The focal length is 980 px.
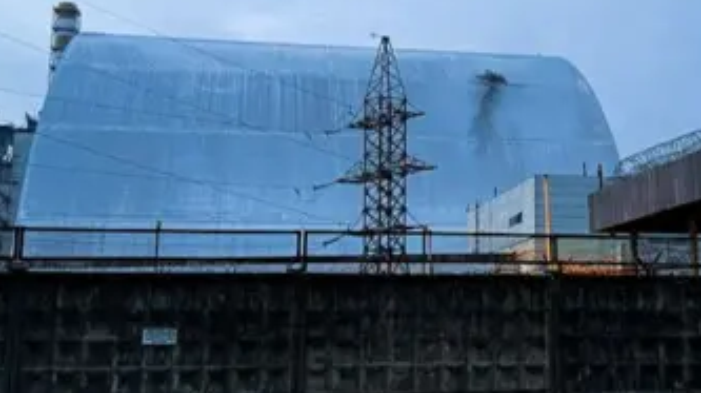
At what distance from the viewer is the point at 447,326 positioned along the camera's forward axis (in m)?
19.5

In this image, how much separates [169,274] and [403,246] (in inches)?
885

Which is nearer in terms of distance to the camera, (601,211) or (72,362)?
(72,362)

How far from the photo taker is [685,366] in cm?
1993

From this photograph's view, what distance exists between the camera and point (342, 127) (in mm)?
56173

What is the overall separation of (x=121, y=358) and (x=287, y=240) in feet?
100

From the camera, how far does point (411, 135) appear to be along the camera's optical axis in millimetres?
55376

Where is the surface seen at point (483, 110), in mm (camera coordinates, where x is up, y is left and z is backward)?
(5157, -7928, -57904)

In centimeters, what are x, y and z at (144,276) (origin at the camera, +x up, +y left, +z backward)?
(-150, 388, -1863)

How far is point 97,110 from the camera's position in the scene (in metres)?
54.3

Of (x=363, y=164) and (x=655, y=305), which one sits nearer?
(x=655, y=305)

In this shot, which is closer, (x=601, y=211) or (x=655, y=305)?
(x=655, y=305)

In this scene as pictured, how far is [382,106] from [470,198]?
7362 mm

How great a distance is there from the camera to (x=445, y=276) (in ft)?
63.1

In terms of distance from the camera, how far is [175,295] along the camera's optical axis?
18.9 metres

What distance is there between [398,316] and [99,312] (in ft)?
18.7

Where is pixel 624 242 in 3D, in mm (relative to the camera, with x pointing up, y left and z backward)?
(-1788, -10593, -37566)

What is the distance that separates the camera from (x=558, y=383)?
1950cm

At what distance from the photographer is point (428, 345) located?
19394 millimetres

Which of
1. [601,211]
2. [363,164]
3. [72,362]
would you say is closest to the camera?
[72,362]

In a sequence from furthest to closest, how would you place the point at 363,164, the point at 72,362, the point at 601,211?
the point at 363,164 → the point at 601,211 → the point at 72,362

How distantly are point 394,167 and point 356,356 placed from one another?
2806 centimetres

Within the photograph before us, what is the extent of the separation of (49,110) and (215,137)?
906 cm
